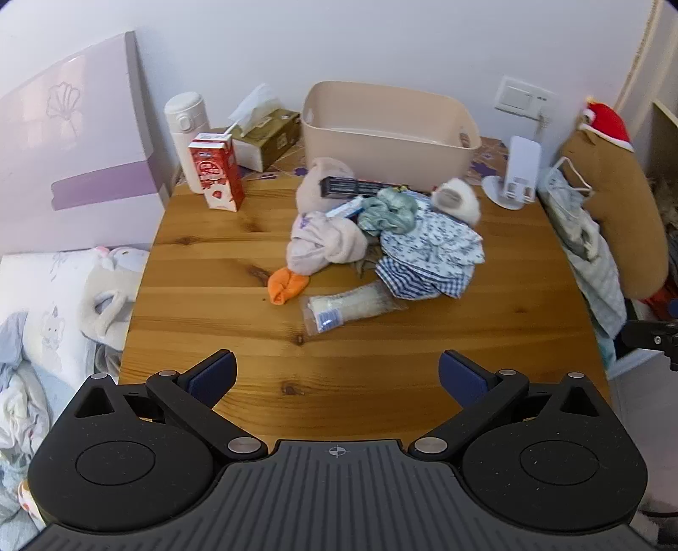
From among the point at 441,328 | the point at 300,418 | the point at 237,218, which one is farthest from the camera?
the point at 237,218

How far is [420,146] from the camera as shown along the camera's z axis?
42.8 centimetres

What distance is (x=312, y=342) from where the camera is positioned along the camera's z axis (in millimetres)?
398

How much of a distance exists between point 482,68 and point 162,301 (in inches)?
27.34

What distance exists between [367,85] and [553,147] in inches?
19.04

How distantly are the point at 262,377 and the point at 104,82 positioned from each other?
25.35 inches

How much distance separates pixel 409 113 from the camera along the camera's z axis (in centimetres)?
55.5

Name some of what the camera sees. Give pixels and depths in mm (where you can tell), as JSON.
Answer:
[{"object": "small orange sock", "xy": [286, 285], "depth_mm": 419}, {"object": "tissue box", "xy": [266, 140], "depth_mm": 508}, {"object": "red milk carton", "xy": [217, 176], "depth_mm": 440}, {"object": "white flask", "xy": [187, 135], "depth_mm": 406}, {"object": "clear plastic packet", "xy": [351, 307]}]

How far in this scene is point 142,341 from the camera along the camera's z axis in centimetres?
38.1

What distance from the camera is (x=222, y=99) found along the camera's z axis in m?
0.589

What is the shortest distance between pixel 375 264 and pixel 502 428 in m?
0.377

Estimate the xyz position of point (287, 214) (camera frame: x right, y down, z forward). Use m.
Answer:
(-0.077, -0.105, 0.505)

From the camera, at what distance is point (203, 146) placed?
0.397 m

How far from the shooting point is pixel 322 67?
1.717 feet

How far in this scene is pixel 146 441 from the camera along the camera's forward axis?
5.6cm

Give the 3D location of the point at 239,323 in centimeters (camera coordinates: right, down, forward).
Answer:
(-12.7, 5.6, 40.7)

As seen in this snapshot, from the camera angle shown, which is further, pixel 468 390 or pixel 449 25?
pixel 449 25

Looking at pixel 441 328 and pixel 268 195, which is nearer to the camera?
pixel 441 328
